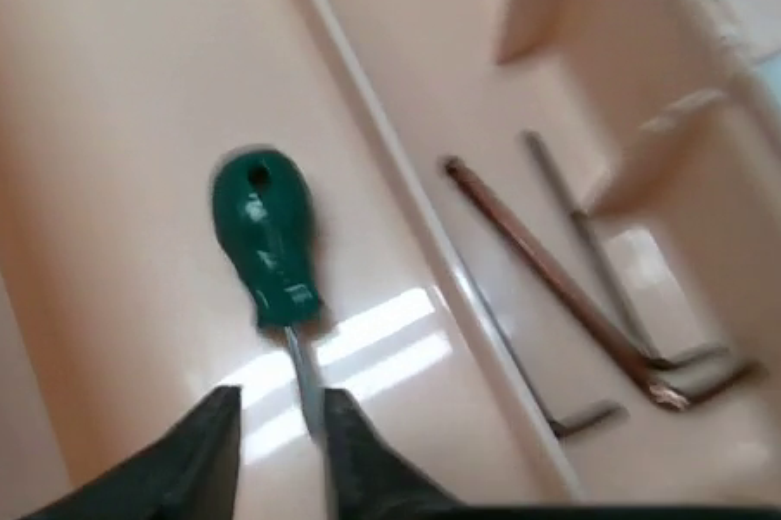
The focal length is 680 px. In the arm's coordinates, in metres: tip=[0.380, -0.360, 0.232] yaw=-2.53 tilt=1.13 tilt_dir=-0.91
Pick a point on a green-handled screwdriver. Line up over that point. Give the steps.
Green-handled screwdriver: at (268, 234)
Spot straight below the gripper: (317, 435)
Error right in the picture ≈ -0.014 m
Error up in the picture ≈ 0.065 m
Picture right, in the arm's axes = (cos(yaw), sin(yaw)) = (cos(-2.53), sin(-2.53)) = (-0.819, -0.574)
Picture up, in the arm's axes = (-sin(yaw), cos(yaw)) = (0.574, -0.819)
Move = error right · picture right + error up · picture up = -0.014 · (-0.819, -0.574) + 0.065 · (0.574, -0.819) = (0.049, -0.045) m
Goal = tip + move = (0.380, -0.360) + (0.049, -0.045) = (0.429, -0.405) m
Length of the move = √(0.049² + (-0.045)²) = 0.067 m
Already lined up (within 0.02 m)? 0.067 ≥ 0.02, so no
